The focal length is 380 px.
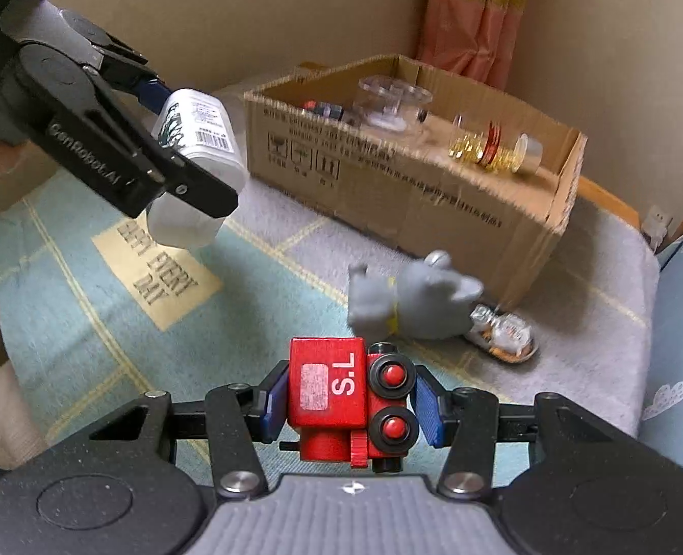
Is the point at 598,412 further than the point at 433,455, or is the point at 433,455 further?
the point at 598,412

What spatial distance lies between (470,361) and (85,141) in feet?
0.750

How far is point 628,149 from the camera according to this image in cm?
86.0

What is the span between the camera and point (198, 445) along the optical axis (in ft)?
0.561

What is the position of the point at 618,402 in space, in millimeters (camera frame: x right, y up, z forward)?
(197, -89, 207)

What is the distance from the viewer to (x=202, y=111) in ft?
0.611

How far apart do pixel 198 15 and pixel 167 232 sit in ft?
1.395

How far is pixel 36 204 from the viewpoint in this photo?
0.913 feet

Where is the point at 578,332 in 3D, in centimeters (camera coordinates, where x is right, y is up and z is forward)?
(17.9, -4.1, 24.6)

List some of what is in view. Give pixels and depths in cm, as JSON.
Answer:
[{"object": "red toy train", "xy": [349, 401], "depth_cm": 12.2}, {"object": "figurine", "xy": [418, 301], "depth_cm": 19.6}, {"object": "jar", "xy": [494, 148], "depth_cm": 32.4}, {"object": "bed", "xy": [275, 266], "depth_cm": 25.9}, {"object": "box", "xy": [418, 179], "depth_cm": 22.9}]

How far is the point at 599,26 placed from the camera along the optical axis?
70.9 centimetres

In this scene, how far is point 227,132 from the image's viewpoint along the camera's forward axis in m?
0.188

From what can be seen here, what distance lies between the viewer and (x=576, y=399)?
208 millimetres

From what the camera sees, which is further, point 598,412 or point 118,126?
point 598,412

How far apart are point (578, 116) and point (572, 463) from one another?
121.7 cm

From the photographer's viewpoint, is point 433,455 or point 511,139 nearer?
point 433,455

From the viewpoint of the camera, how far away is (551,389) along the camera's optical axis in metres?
0.213

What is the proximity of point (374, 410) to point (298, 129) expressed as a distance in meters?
0.208
